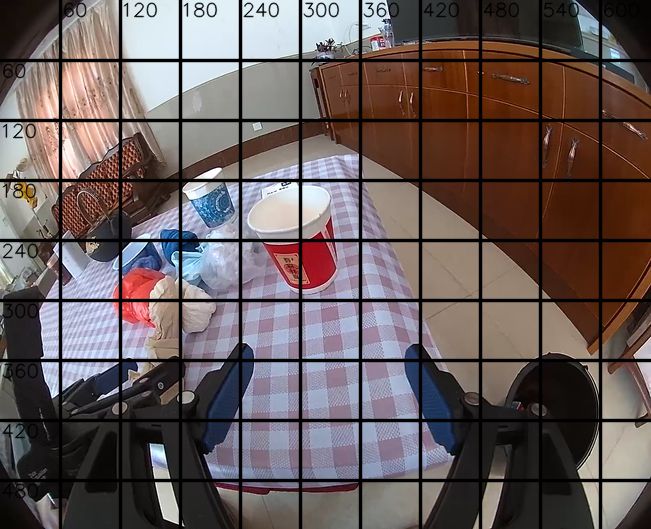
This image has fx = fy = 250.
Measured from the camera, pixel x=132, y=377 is 16 cm away.
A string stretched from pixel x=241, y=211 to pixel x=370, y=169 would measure 129 cm.
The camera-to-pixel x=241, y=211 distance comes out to 39 cm.
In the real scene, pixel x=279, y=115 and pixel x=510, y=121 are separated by 228 cm, point to point.
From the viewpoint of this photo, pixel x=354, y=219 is 30 cm away.
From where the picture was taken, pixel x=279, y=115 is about 211 cm away.
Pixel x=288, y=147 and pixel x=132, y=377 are 259 cm apart.
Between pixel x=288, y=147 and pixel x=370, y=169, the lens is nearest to pixel x=370, y=169.
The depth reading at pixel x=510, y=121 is 48 cm.
